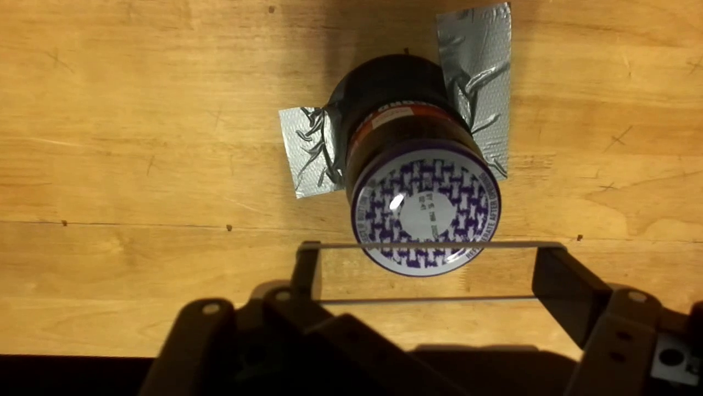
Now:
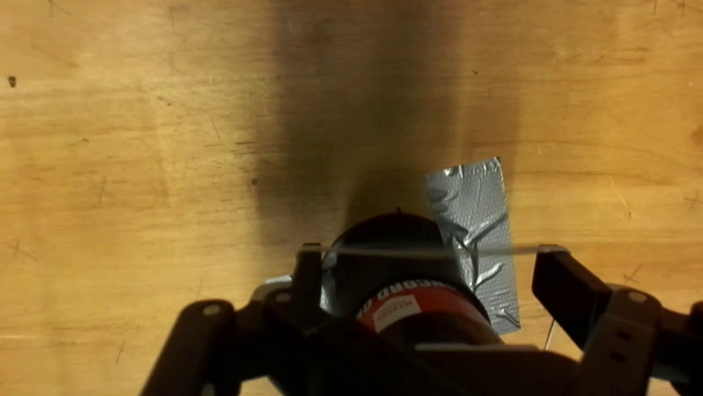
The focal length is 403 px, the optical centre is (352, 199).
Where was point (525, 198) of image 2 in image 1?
[529, 49]
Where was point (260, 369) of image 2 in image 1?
on the gripper
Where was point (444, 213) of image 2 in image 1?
[449, 58]
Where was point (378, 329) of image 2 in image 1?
[374, 127]
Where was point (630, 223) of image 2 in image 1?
[628, 83]
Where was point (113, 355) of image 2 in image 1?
[144, 168]
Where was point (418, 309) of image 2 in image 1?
[412, 113]
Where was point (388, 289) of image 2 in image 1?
[388, 105]
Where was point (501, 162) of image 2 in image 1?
[511, 8]
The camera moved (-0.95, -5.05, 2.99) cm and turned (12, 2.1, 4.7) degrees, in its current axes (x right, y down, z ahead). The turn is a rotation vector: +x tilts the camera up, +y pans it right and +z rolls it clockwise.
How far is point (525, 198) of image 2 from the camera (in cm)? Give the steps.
Same point in image 1: (529, 49)
Lens distortion: small
With the camera's turn undone = (529, 49) rotated by (-12, -2.1, -4.7) degrees = (494, 129)
Parallax in y = 129 − 198 = -69 px
Pixels from centre = 129 − 199 = -70 px
Depth = (focal length × move down − pixels from centre × move ahead) ÷ parallax = (403 × (-5.05) − (-70) × 2.99) ÷ (-69) = (-2035.15 − (-209.3)) ÷ (-69) = -1825.85 ÷ (-69) = 26.5 cm
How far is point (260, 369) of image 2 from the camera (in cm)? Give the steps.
Same point in image 1: it moves with the camera, so can't triangulate
Depth by eye ≈ 11.4 cm
